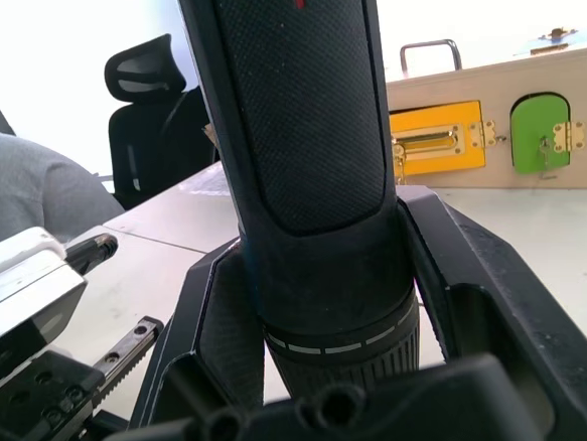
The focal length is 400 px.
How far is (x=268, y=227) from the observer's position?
7.1 centimetres

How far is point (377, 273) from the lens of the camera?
0.247 feet

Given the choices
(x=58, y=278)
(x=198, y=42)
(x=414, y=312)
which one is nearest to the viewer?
(x=198, y=42)

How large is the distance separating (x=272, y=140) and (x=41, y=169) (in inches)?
38.03

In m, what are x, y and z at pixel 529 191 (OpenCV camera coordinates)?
(0.239, -0.029, 0.402)

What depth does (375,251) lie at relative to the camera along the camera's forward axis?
0.074 metres

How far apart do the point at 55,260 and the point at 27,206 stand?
2.755 ft

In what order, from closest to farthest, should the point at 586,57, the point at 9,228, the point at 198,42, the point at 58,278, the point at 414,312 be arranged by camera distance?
the point at 198,42 → the point at 414,312 → the point at 58,278 → the point at 586,57 → the point at 9,228

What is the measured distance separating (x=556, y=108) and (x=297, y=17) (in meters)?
0.382

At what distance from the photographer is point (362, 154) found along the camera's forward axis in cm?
6.7

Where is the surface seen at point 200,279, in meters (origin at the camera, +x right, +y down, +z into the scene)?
(-0.018, 0.011, 0.077)

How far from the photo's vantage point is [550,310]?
0.056 metres

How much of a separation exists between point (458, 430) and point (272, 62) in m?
0.053

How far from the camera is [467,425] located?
0.040m

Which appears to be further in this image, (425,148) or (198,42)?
(425,148)

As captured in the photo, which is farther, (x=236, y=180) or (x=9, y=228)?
(x=9, y=228)

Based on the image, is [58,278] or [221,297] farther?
[58,278]

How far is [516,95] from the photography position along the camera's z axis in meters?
0.368

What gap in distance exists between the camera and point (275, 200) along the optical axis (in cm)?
6.9

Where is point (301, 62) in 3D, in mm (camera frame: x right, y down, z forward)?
(1, -24, 61)

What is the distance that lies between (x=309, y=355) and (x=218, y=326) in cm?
2.1

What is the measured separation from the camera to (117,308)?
410mm
